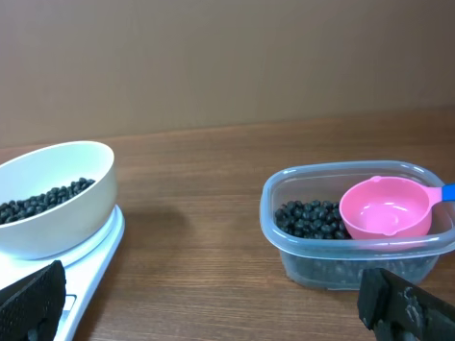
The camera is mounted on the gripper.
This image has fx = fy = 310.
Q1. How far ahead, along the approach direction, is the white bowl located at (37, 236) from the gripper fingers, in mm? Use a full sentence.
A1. Looking down the gripper's axis, the fingertips are behind the white bowl located at (37, 236) by 158 mm.

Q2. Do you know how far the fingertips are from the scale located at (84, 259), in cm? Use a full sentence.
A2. The Euclidean distance from the gripper fingertips to the scale located at (84, 259) is 28.0 cm.

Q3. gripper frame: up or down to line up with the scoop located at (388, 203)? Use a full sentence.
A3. In the tool frame, pointing straight at the scoop located at (388, 203) requires the gripper to move down.

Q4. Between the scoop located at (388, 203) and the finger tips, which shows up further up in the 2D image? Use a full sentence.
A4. In the 2D image, the scoop located at (388, 203) appears further up.

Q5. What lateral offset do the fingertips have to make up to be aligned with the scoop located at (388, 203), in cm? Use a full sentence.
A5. Measured left/right from the fingertips, the scoop located at (388, 203) sits 16.2 cm right.

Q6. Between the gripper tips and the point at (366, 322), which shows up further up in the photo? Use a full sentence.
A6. The gripper tips are further up in the photo.

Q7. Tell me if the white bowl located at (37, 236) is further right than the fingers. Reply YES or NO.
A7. NO

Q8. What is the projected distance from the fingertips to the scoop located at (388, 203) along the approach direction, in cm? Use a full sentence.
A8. The approach-axis offset between the TCP and the scoop located at (388, 203) is 18.5 cm.

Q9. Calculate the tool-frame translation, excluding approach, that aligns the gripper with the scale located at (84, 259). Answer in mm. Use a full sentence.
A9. The alignment correction needed for the scale located at (84, 259) in the gripper's frame is 142 mm left and 154 mm down.

